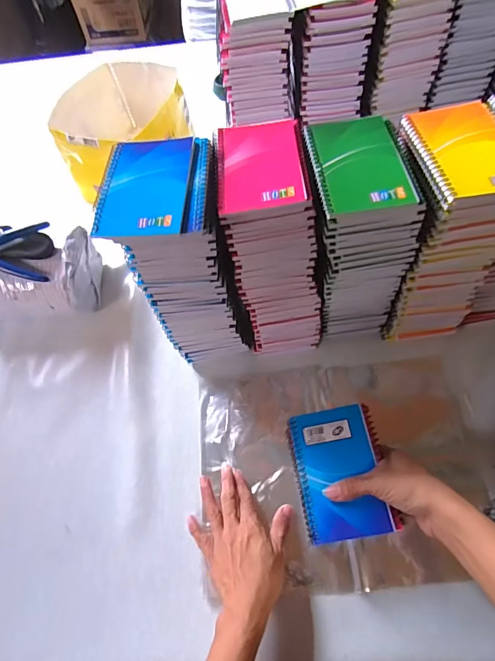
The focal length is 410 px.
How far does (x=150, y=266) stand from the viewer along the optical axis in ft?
1.378

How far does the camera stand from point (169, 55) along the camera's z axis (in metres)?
1.164

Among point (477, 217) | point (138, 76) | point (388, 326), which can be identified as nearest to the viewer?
point (477, 217)

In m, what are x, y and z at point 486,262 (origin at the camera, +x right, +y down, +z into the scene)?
(0.263, -0.075, 0.449)

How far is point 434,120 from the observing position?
16.22 inches

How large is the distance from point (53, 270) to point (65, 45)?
163.4cm

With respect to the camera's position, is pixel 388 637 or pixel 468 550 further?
pixel 388 637

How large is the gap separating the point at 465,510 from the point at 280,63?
57.6cm

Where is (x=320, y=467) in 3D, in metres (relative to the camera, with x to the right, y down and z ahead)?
(0.079, 0.148, 0.441)

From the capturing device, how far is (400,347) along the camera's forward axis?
58.6 centimetres

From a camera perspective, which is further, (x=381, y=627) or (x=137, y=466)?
(x=137, y=466)

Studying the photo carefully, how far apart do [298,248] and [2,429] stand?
0.459 m

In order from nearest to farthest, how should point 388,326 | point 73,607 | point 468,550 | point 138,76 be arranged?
point 468,550
point 73,607
point 388,326
point 138,76

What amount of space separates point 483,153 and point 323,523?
0.393m

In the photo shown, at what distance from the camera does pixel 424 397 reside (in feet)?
1.817

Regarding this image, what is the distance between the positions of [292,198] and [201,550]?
38.6cm

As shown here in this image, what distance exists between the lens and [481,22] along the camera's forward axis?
1.850ft

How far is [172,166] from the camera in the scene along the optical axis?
410 mm

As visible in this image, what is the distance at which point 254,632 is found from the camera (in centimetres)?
37.2

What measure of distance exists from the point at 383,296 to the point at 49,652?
1.764 ft

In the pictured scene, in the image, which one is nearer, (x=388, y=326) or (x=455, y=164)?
(x=455, y=164)

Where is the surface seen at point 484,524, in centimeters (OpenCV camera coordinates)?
(20.3, 16.6, 34.9)

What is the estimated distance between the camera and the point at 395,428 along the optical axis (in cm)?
56.2
